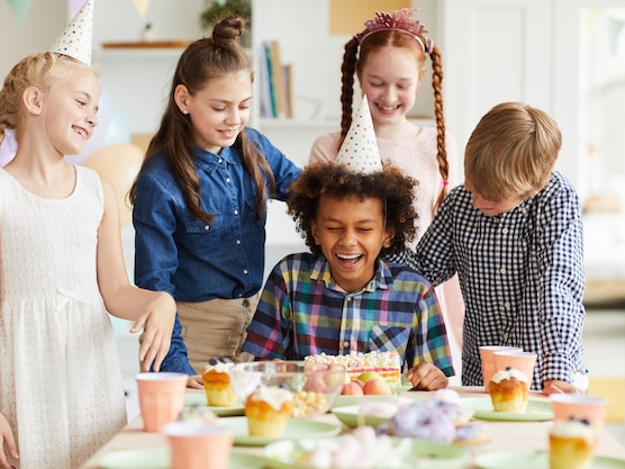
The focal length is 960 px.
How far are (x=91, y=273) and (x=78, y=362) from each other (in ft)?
0.55

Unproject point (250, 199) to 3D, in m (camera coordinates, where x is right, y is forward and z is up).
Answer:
(-0.14, 2.13, 0.08)

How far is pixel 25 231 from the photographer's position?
5.69 feet

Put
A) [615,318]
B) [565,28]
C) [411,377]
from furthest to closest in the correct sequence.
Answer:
1. [615,318]
2. [565,28]
3. [411,377]

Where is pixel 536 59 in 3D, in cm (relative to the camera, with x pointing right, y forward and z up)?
(91, 393, 72)

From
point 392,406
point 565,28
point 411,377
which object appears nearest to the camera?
point 392,406

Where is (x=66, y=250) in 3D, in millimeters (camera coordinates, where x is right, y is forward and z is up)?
(-451, 1768, -29)

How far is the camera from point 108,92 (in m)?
4.01

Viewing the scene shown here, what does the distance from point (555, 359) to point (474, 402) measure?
13.1 inches

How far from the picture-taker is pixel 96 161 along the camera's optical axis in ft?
11.0

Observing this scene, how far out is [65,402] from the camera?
1.73 meters

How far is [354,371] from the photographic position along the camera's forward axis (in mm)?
1596

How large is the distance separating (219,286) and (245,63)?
0.48 m

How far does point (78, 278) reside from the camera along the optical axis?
1.77 m

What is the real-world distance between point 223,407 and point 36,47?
304 cm

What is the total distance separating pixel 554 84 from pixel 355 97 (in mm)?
816

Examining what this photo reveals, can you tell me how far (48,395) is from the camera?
1.72 metres

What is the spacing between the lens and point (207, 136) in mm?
2021

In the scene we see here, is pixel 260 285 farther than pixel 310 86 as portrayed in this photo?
No

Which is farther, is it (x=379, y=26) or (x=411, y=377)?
(x=379, y=26)

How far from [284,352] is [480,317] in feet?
1.34

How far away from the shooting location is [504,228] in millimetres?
1932

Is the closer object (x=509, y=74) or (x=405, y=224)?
(x=405, y=224)
